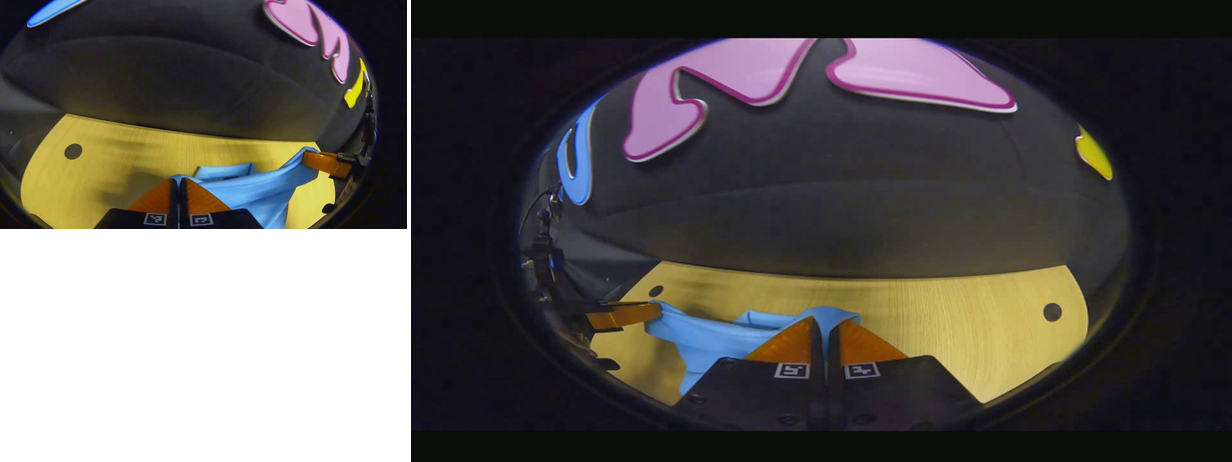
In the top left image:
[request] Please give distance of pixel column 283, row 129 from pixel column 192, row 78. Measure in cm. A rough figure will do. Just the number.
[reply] 32
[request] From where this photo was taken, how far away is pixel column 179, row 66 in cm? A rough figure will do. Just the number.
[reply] 15
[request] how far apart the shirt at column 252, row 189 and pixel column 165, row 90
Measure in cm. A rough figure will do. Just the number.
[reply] 24
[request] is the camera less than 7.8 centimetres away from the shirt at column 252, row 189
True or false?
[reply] False.
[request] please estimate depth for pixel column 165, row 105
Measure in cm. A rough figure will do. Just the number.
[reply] 21
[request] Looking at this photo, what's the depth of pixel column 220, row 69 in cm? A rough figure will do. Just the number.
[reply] 16
